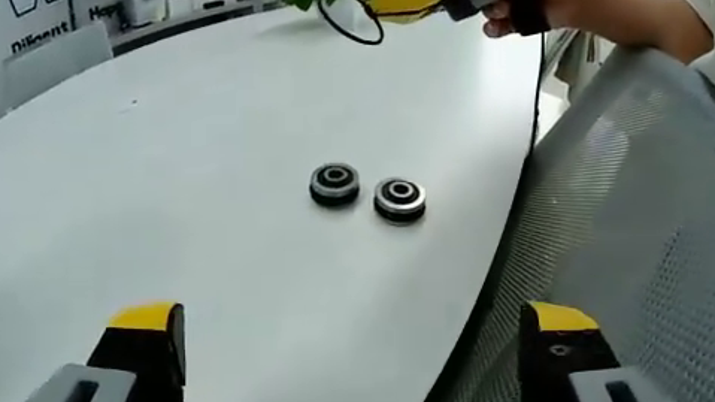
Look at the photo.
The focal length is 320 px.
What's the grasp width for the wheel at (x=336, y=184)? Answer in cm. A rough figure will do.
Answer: The wheel at (x=336, y=184) is approximately 4cm in width.
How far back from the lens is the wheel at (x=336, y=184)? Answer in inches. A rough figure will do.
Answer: From the viewpoint of this photo, the wheel at (x=336, y=184) is 10in away.
